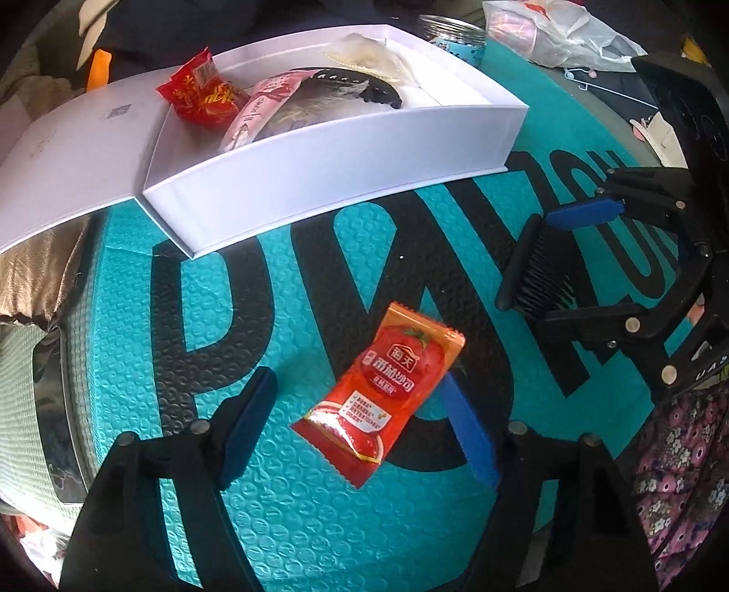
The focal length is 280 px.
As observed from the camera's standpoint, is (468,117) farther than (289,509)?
Yes

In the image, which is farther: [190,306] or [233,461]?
[190,306]

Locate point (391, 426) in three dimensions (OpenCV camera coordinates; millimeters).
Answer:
(13, 52, 103)

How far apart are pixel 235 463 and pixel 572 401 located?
159mm

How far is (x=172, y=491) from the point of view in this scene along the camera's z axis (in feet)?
0.29

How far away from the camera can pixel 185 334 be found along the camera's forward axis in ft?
0.42

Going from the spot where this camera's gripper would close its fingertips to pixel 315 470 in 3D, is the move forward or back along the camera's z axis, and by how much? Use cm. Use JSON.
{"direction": "back", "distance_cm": 2.7}

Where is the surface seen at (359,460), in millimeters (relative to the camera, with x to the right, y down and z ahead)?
(0, 66, 99)

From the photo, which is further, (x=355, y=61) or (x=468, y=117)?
(x=355, y=61)

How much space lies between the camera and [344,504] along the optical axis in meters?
0.10

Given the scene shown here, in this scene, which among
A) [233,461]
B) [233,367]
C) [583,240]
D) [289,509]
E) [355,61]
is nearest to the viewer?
[233,461]

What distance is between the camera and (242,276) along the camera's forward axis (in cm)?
14.2

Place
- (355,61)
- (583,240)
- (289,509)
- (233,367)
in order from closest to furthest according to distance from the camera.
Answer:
1. (289,509)
2. (233,367)
3. (583,240)
4. (355,61)

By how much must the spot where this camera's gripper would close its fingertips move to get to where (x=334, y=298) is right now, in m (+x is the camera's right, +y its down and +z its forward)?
(-0.012, -0.033, 0.007)

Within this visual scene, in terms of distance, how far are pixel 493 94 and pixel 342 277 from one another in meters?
0.17

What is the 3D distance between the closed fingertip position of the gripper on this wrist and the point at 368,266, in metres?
0.05

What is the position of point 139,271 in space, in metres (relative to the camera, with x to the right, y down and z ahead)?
(-0.144, -0.016, 0.142)

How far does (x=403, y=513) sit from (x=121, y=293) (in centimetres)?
20.3

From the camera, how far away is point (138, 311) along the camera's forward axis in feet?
0.43

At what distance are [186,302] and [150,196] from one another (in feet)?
0.20

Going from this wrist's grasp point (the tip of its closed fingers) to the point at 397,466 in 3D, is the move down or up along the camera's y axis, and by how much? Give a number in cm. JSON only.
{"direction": "down", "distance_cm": 3.9}

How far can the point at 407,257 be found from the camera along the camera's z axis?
0.15m

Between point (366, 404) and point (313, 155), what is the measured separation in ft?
0.37

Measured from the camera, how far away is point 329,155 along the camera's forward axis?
0.406 feet

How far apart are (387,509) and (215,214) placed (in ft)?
0.53

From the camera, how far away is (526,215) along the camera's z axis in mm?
163

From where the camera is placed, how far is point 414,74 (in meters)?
0.22
